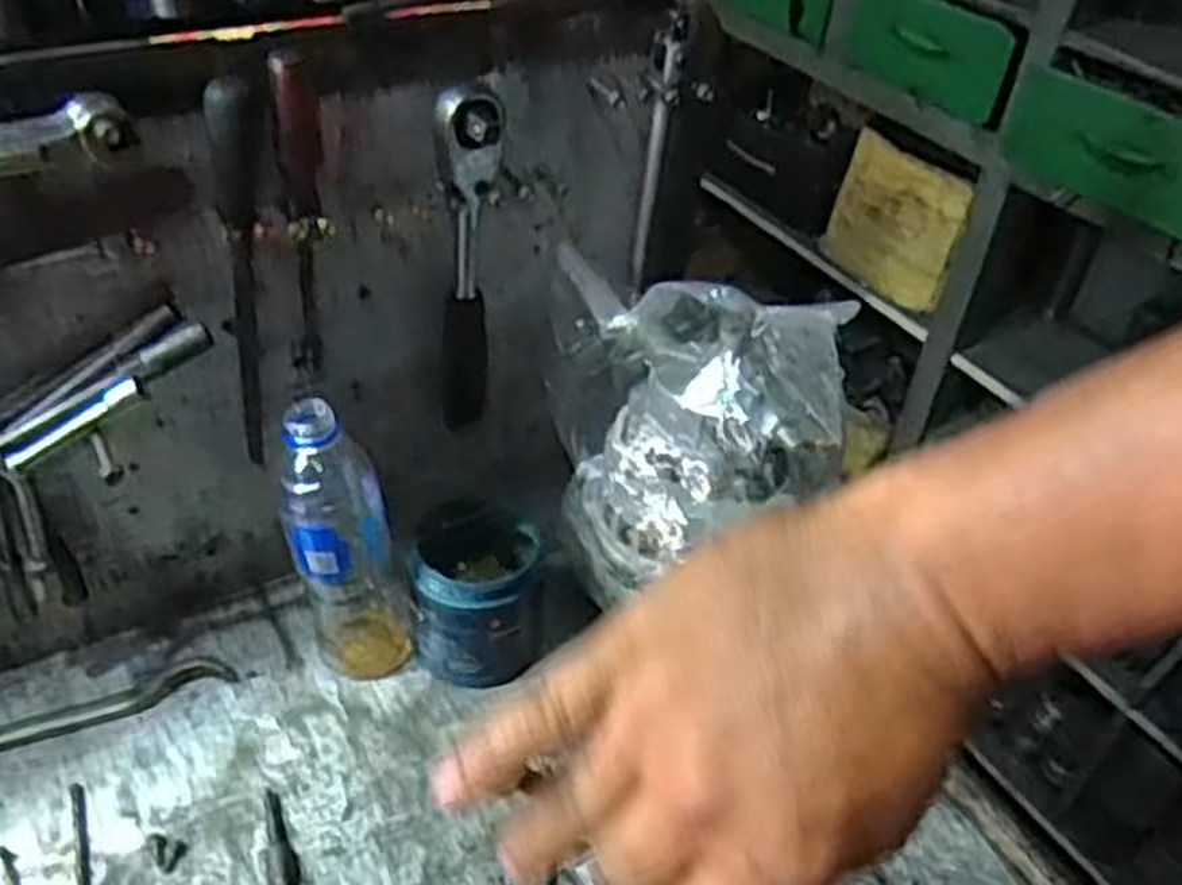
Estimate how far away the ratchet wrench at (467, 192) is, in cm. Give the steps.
Edge pixels: (469, 83), (476, 421)
Real size across the view ≈ 22.1 cm
Size in pixels = √((476 − 469)² + (421 − 83)²) = 338 px
Focal length ≈ 1060 px
Depth = focal length × real size / size in pixels = 1060 × 22.1 / 338 = 69.3 cm
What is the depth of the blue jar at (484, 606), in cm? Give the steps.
Edge pixels: (475, 500), (475, 688)
Real size across the view ≈ 13.1 cm
Size in pixels = 688 − 500 = 188 px
Depth = focal length × real size / size in pixels = 1060 × 13.1 / 188 = 73.9 cm
